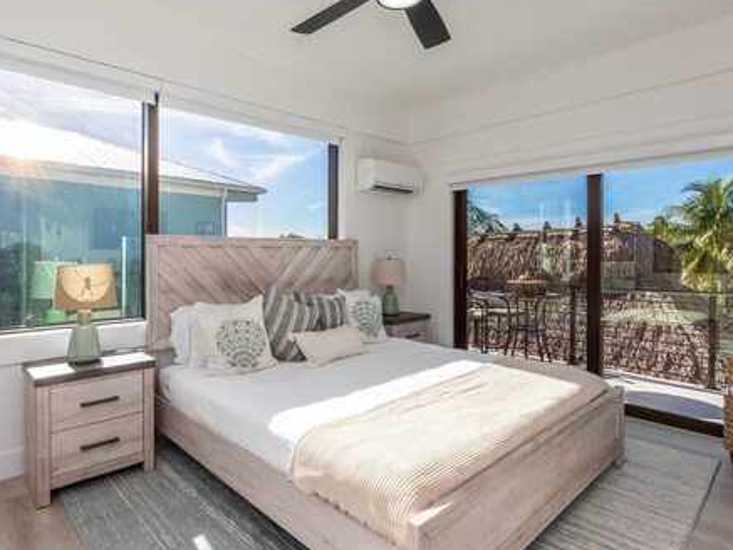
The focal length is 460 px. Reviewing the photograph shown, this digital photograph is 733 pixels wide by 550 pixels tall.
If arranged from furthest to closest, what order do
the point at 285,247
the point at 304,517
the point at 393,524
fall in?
the point at 285,247 → the point at 304,517 → the point at 393,524

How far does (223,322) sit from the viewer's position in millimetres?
2729

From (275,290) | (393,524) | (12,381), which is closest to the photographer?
(393,524)

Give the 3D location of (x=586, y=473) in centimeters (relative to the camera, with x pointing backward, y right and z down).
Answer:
(-252, 107, 99)

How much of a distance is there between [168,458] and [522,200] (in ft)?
11.7

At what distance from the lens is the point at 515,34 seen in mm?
3299

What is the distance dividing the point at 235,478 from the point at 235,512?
0.63ft

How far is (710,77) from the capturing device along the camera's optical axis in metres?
3.36

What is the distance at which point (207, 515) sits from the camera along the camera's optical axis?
2.15 meters

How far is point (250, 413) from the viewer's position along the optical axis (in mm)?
2059

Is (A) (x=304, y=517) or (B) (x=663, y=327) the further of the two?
(B) (x=663, y=327)

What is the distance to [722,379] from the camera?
12.0ft

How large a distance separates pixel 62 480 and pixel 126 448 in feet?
1.09

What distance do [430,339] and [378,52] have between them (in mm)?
2787

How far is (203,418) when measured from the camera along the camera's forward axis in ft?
7.62

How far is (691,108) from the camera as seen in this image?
11.2 feet

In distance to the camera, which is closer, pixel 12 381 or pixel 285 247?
pixel 12 381

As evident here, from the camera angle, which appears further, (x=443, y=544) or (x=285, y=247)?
(x=285, y=247)

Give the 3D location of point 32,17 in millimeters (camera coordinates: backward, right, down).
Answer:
(-2334, -1913, -1474)

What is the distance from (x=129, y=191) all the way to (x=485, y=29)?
8.77 feet

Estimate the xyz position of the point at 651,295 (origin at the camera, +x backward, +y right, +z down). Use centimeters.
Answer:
(-382, 211, 15)

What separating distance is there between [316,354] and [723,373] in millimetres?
2913

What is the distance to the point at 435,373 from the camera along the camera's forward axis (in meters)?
2.79
